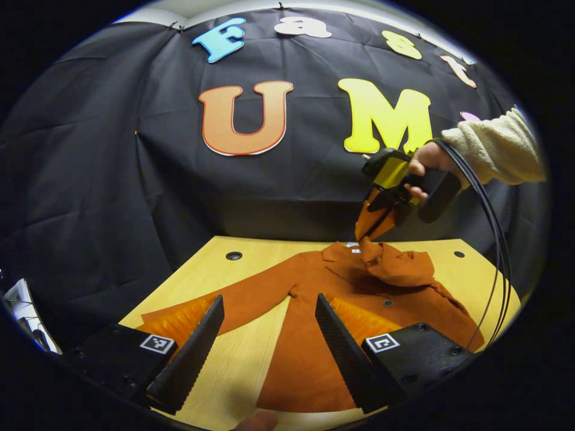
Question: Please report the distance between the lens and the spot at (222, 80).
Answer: 483 millimetres

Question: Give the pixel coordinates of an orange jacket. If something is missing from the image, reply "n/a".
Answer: (303, 341)

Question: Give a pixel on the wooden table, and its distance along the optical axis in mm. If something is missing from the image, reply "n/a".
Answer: (244, 263), 532 millimetres

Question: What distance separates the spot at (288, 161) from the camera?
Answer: 553 millimetres

